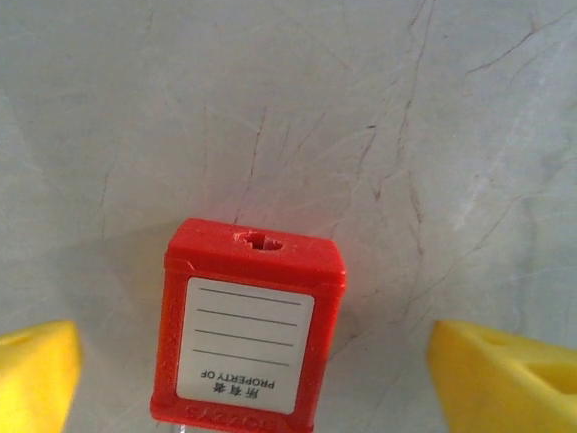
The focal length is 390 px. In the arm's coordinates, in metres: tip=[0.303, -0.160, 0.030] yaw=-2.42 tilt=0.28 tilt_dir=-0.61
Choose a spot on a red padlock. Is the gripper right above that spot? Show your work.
Red padlock: pixel (249, 338)
Going straight down, the gripper lands at: (254, 342)
Offset right in the image ≈ 0.000 m
Offset up in the image ≈ 0.006 m
Image right, in the arm's axes = (cos(yaw), sin(yaw)) = (cos(-2.42), sin(-2.42)) = (-0.751, -0.661)
Image up, in the arm's axes = (-sin(yaw), cos(yaw)) = (0.661, -0.751)
Move = offset right × image right + offset up × image up = 0.000 × (-0.751, -0.661) + 0.006 × (0.661, -0.751) = (0.004, -0.005) m
Target = tip + move = (0.303, -0.160) + (0.004, -0.005) = (0.307, -0.165) m
Length of the move = √(0.004² + (-0.005)²) = 0.006 m
Lined up (within 0.02 m)? 0.006 < 0.02, so yes
